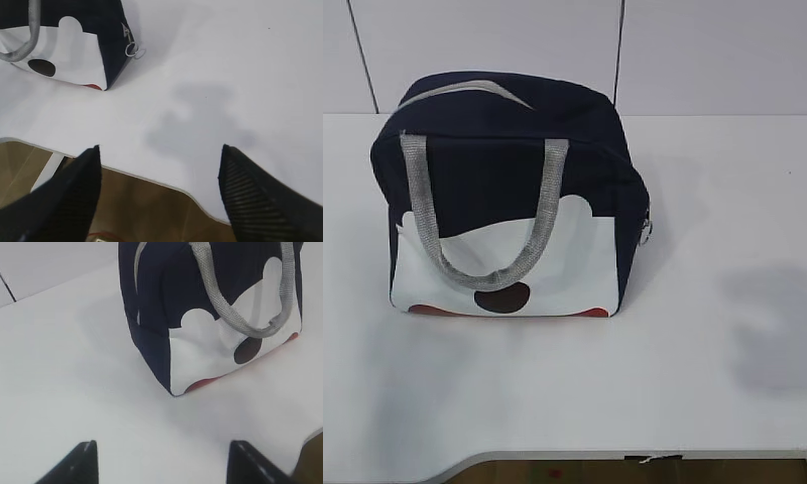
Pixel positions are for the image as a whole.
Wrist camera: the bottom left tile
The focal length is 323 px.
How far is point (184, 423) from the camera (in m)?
0.414
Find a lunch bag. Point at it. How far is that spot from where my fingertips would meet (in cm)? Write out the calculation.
Where the fingertips would meet: at (162, 464), depth ≈ 12.0 cm
Lunch bag: at (208, 303), depth ≈ 34.4 cm
Ahead = object depth − fingertip depth = 34.4 − 12.0 = 22.4 cm
Right of the fingertips ≈ 5.3 cm
Down from the fingertips ≈ -11.2 cm
Distance = √(ahead² + right² + down²) = √(22.4² + 5.3² + (-11.2)²) = 25.6 cm
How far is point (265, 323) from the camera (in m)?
0.400
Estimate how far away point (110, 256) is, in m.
0.716
